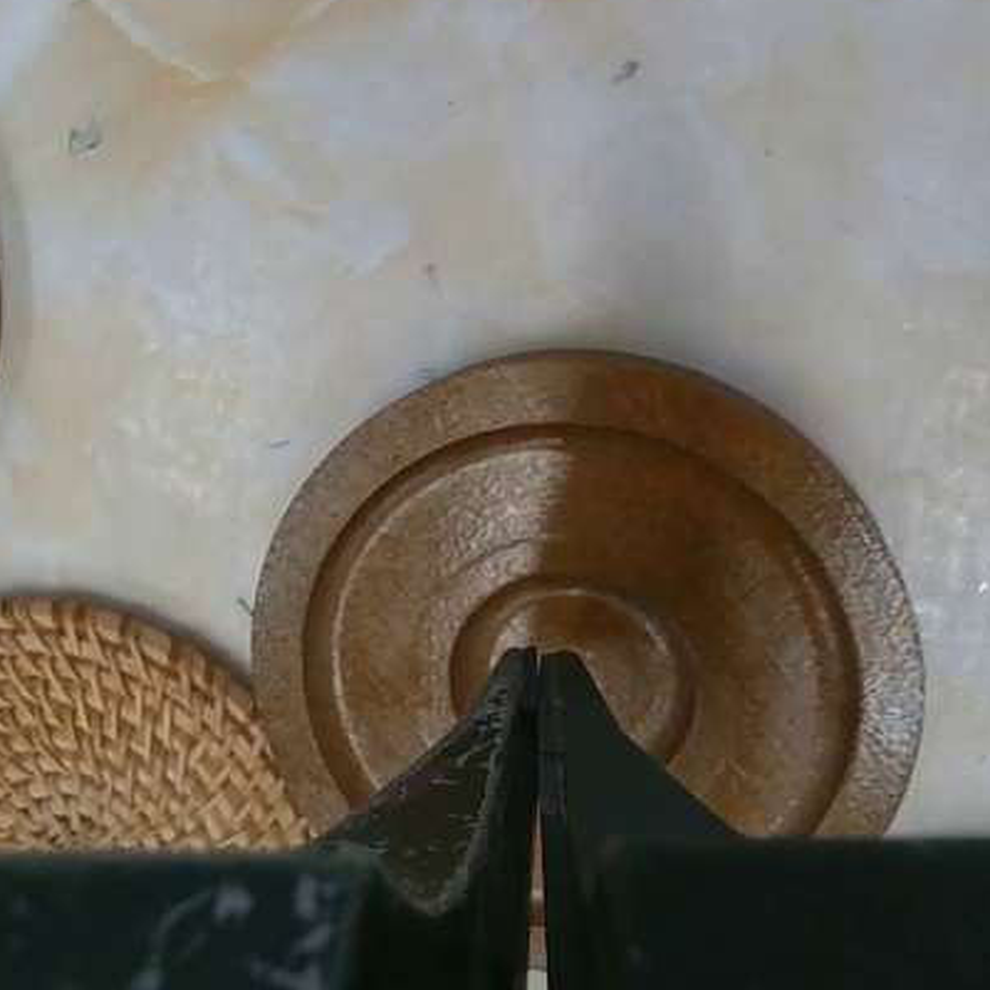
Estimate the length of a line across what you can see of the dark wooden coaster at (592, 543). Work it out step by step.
Real size ≈ 10.4 cm
Opposite edges: (259, 586), (907, 597)
Size in the image = √((907 - 259)² + (597 - 586)²) = 648 px
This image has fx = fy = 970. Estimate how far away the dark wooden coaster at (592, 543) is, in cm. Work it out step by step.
Distance from the camera = focal length · real size / size in the image = 970 · 10.4 / 648 = 15.6 cm
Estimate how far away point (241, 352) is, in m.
0.16
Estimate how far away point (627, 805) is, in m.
0.08
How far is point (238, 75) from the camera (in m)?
0.14
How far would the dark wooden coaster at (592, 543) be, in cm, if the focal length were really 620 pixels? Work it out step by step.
Distance from the camera = focal length · real size / size in the image = 620 · 10.4 / 648 = 10.0 cm
